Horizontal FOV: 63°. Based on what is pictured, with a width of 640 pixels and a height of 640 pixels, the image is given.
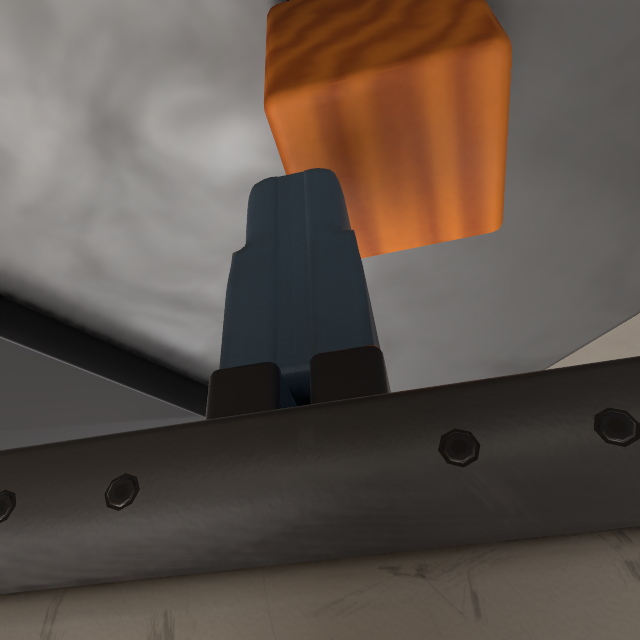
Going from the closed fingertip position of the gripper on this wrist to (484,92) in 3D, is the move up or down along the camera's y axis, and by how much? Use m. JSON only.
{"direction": "up", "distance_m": 0.033}

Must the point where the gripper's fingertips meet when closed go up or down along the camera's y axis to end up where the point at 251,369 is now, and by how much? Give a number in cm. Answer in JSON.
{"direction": "down", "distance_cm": 2.9}

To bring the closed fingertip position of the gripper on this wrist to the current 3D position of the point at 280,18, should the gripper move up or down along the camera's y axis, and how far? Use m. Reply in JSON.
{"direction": "up", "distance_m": 0.066}

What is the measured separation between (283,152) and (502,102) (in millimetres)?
55

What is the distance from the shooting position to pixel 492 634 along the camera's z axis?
0.049m

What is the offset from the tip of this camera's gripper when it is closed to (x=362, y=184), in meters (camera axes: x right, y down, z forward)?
(0.014, -0.016, 0.014)

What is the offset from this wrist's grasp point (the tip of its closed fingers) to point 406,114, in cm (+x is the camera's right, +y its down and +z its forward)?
(2.4, -2.9, -0.2)

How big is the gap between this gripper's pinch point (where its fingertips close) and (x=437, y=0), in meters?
0.070

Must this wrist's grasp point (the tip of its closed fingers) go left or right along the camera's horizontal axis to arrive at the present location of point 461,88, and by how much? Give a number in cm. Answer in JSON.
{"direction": "right", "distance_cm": 3.6}

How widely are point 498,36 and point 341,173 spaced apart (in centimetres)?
4.8

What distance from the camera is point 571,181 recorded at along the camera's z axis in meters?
0.220

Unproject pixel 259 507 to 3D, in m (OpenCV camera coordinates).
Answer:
(-0.007, 0.023, 0.063)

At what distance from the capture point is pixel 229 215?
22.6 cm

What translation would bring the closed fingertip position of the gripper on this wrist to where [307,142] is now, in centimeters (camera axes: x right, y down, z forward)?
(-0.1, -2.4, 0.3)

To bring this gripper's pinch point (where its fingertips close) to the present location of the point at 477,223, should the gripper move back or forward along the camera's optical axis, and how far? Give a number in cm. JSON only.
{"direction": "forward", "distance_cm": 2.7}

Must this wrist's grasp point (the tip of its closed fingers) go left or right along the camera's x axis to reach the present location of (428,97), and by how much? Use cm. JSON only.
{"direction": "right", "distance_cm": 2.9}

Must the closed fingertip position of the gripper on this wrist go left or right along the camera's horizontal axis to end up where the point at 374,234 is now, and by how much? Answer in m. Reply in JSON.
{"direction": "right", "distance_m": 0.019}

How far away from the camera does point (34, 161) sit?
20.1 centimetres

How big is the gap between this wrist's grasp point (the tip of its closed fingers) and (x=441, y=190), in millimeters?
43

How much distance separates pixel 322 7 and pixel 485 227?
79 millimetres
